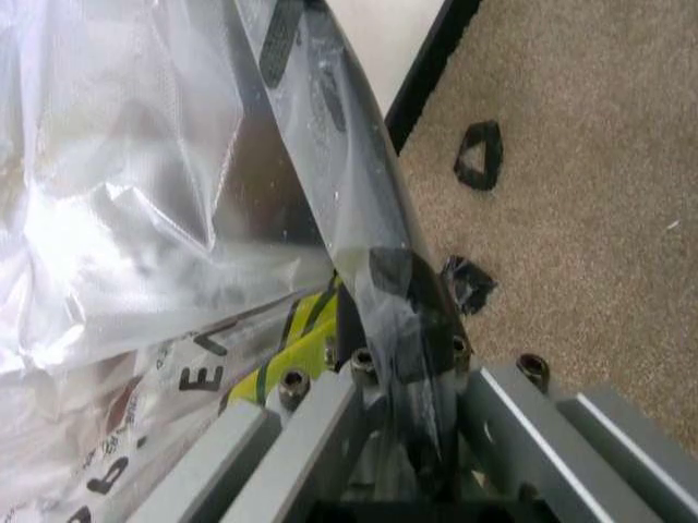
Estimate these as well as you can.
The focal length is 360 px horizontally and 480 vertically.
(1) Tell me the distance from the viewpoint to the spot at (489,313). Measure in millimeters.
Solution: 409mm
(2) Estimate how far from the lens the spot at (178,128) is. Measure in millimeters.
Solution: 129mm
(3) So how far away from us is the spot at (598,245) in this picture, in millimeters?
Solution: 343mm
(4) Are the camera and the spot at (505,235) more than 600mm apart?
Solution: No
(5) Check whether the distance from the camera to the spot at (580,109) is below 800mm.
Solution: Yes
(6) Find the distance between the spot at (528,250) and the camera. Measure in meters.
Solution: 0.388m
